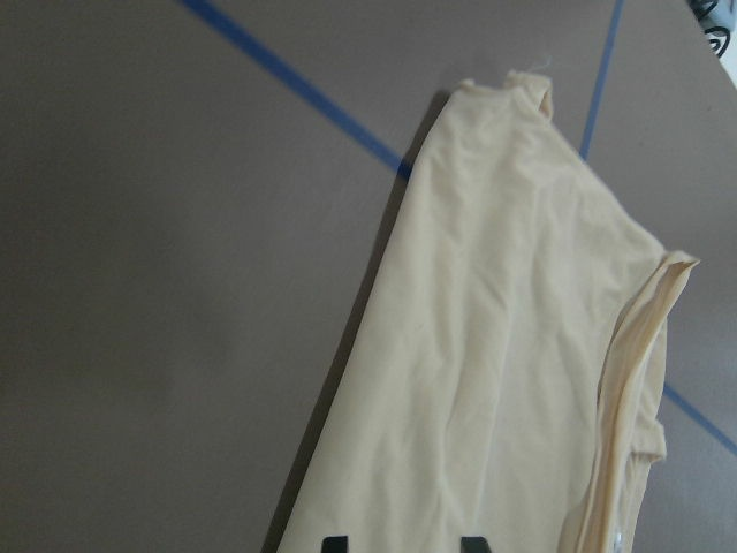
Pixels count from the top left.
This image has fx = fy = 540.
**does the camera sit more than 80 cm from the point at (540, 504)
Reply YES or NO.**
NO.

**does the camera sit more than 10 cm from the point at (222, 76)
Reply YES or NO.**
YES.

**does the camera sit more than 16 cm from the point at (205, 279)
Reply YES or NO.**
YES.

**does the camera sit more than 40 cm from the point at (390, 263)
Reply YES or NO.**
NO.

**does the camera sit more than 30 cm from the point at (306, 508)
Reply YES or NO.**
NO.

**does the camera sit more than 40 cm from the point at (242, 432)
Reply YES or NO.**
NO.

